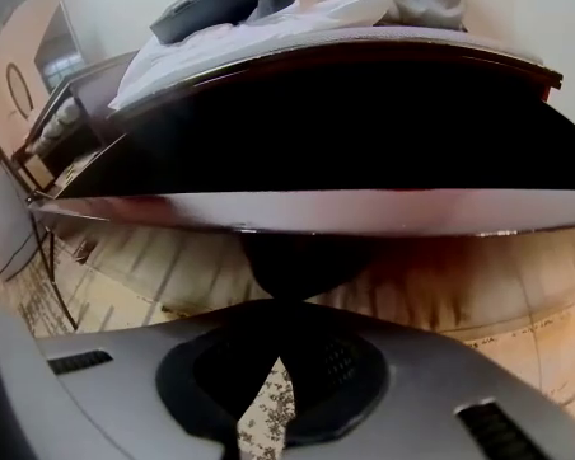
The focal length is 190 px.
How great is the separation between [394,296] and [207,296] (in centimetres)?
45.8

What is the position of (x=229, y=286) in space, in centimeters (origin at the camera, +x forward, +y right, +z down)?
(49.5, -15.1, 15.2)

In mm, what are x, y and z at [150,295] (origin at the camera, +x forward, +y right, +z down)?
(516, -419, 216)

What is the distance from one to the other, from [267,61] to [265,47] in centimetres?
5.4

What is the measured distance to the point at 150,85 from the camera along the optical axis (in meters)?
0.294

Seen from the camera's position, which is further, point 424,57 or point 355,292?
point 355,292

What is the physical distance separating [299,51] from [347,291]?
1.496 ft

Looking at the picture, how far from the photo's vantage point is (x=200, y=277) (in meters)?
0.524

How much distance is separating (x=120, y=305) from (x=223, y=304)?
398 mm

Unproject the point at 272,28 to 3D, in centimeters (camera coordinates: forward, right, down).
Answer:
(23.9, -2.3, -36.7)

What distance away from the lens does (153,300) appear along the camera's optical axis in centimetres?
50.6

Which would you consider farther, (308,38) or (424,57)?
(308,38)

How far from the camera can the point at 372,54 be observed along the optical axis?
0.169 metres

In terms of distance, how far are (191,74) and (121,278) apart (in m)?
0.713

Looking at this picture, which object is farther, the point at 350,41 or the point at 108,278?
the point at 108,278

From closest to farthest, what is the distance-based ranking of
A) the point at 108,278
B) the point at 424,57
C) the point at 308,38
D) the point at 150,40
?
the point at 424,57 → the point at 308,38 → the point at 150,40 → the point at 108,278

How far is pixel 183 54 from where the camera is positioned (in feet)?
0.990

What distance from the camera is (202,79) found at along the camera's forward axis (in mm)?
224

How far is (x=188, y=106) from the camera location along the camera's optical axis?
0.868 ft

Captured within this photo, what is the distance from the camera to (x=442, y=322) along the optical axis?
1.124ft

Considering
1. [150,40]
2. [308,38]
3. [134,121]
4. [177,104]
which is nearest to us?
[308,38]

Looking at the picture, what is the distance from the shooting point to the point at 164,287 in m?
0.524

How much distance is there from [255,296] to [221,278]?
0.111 meters
